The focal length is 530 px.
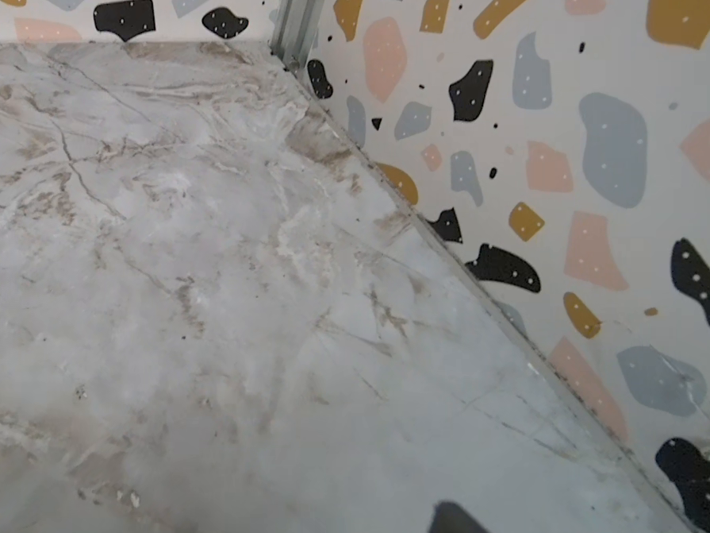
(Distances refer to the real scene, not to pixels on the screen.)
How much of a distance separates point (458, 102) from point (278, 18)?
0.211 m

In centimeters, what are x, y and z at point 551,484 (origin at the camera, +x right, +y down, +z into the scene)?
(7.7, 8.5, 27.1)

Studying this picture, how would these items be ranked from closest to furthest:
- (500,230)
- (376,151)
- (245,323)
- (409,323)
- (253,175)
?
(245,323) < (409,323) < (253,175) < (500,230) < (376,151)

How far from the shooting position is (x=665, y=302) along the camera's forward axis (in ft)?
1.145

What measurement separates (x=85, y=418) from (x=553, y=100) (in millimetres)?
323

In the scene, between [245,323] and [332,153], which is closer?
[245,323]

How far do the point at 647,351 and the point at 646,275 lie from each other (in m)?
0.039

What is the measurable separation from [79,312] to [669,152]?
31.1 centimetres

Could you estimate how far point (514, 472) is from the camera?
26.8 cm

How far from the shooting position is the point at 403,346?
29.2 cm

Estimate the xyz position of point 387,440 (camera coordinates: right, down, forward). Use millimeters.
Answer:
(10, 69, 251)

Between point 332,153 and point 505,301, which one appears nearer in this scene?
point 332,153

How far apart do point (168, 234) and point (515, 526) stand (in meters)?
0.198

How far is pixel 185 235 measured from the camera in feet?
0.937

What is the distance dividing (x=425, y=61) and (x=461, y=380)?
0.250m

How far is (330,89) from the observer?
1.741 feet

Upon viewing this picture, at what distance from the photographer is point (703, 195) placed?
33.0 cm

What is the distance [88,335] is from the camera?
0.723 ft

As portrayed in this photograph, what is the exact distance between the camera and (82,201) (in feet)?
0.893

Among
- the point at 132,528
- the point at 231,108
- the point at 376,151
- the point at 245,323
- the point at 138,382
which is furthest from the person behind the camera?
the point at 376,151

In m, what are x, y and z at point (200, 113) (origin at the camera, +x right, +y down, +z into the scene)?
(-0.113, -0.106, 0.372)

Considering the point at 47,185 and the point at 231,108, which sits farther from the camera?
the point at 231,108

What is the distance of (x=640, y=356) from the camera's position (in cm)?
36.1
